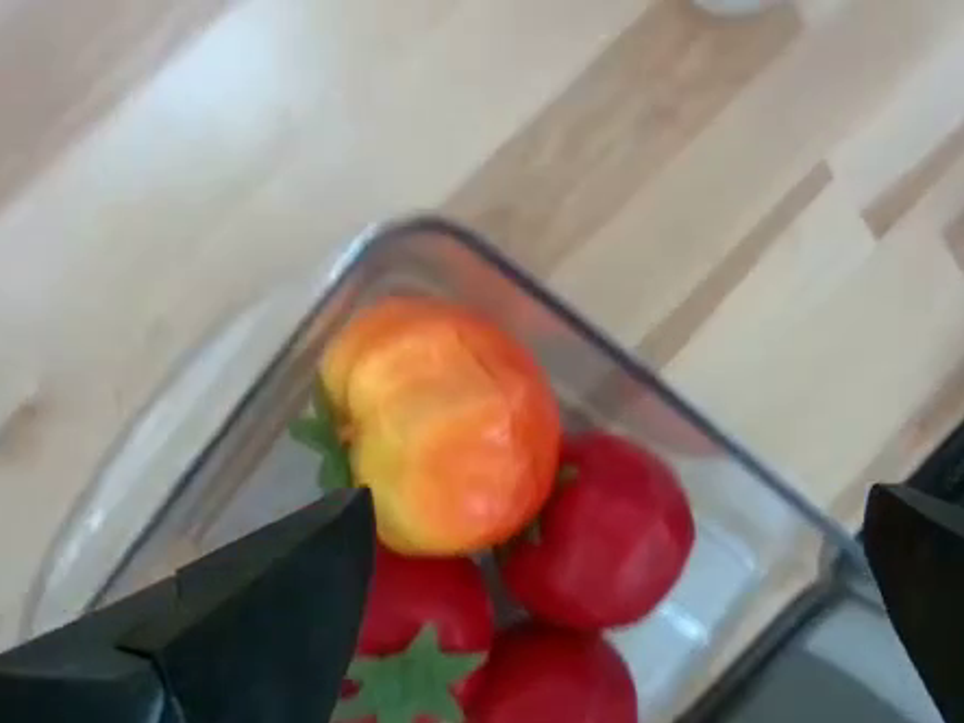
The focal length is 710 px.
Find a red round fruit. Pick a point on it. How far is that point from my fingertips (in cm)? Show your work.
Where the fingertips would meet: at (622, 522), depth ~ 11.0 cm
Red round fruit: at (590, 569), depth ~ 21.8 cm
Forward = object depth - fingertip depth = 21.8 - 11.0 = 10.8 cm
Right of the fingertips ~ 0.0 cm
Down from the fingertips ~ 3.3 cm
Straight-line distance = sqrt(forward**2 + right**2 + down**2) = sqrt(10.8**2 + 0.0**2 + 3.3**2) = 11.3 cm
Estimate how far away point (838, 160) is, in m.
0.293
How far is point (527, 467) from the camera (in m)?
0.193
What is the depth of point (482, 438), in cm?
18.4
